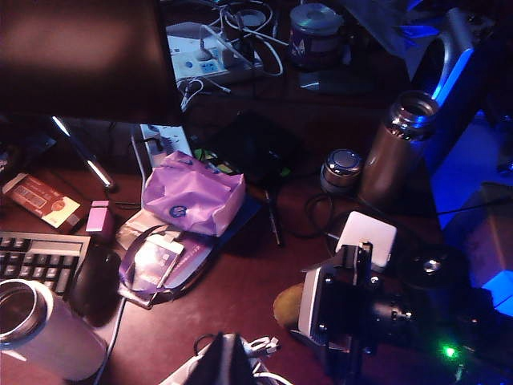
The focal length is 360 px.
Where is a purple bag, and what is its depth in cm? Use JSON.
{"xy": [187, 192], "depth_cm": 54.7}
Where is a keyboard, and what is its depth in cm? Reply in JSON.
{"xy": [46, 258], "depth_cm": 53.7}
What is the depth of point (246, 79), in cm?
84.3
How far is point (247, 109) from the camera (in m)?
0.79
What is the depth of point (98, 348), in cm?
47.4
